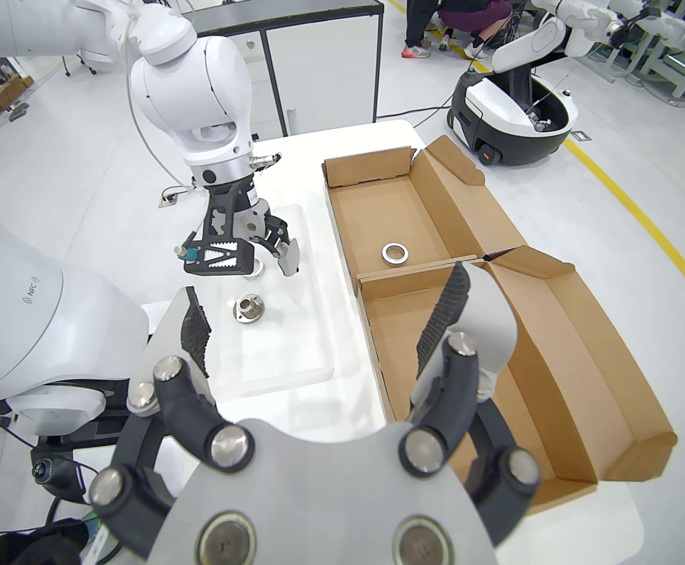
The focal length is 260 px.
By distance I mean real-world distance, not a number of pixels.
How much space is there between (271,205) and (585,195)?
190.6cm

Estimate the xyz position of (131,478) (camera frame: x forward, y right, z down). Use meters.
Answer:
(0.060, -0.048, 0.051)

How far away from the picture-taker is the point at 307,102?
940 mm

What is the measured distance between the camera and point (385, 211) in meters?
0.57

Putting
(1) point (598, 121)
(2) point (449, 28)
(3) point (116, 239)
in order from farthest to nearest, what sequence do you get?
1. (2) point (449, 28)
2. (1) point (598, 121)
3. (3) point (116, 239)

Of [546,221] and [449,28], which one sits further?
[449,28]

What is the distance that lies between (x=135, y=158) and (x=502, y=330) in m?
2.51

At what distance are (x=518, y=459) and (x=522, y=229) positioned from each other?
1.66m

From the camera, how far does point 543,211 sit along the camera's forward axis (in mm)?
1405

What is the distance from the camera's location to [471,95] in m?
1.49

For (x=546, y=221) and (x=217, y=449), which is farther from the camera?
(x=546, y=221)

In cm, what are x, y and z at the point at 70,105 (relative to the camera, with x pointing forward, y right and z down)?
(253.1, -272.4, -177.3)

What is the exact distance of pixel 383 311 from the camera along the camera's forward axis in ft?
1.47

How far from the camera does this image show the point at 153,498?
0.197 ft

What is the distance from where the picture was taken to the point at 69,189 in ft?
5.83

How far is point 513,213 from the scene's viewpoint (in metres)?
1.42

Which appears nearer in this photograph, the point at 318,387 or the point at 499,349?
the point at 499,349

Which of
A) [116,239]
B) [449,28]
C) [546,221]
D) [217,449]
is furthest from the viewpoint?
[449,28]

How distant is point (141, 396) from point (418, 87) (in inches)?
111.68

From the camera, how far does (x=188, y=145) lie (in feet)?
0.92

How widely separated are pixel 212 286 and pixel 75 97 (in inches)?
151.28

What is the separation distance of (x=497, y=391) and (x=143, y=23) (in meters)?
0.61

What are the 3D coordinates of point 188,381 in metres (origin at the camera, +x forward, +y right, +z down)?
(0.076, -0.042, 0.032)
